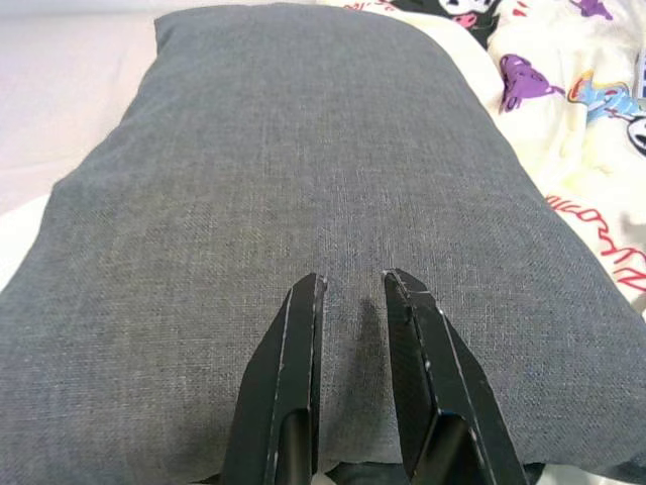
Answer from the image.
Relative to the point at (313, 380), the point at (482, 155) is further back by one hundred thirteen millimetres.
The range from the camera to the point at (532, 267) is one hundred forty-five millimetres.
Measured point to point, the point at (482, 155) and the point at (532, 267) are sixty-four millimetres apart.
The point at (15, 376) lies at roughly one hundred twenty-three millimetres from the camera.
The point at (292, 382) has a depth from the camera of seventy-one millimetres.
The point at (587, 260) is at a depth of one hundred fifty-nine millimetres.
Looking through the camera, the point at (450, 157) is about one hundred seventy-eight millimetres away.
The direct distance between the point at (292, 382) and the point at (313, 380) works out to five millimetres.
